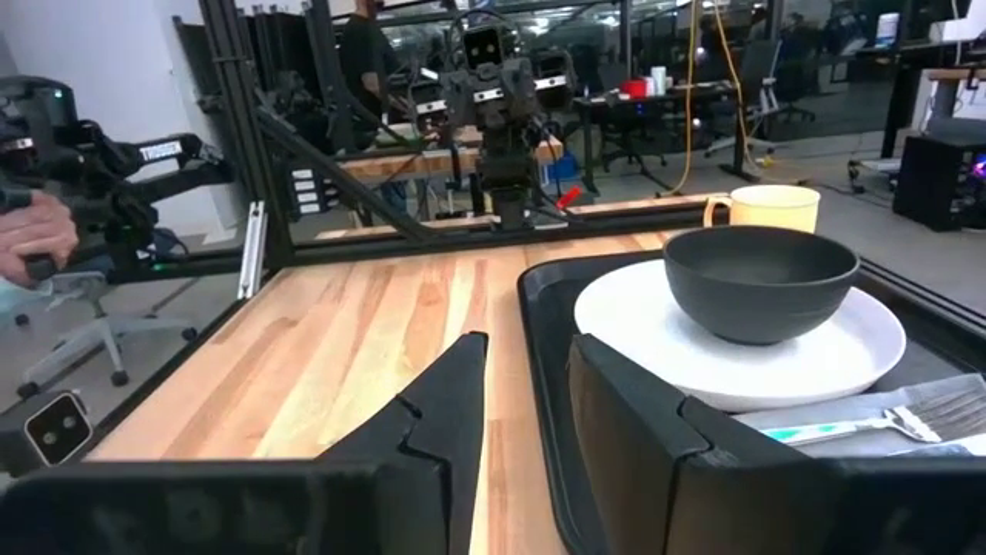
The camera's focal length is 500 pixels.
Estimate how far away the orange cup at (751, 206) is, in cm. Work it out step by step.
True size ≈ 11.8 cm
Edges: (707, 204), (817, 209)
Size in the image = √((817 − 707)² + (209 − 204)²) = 110 px
Distance = focal length × true size ÷ size in the image = 500 × 11.8 ÷ 110 = 53.6 cm
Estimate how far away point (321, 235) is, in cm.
87.7
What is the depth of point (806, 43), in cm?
424.3
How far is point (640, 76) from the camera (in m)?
4.292
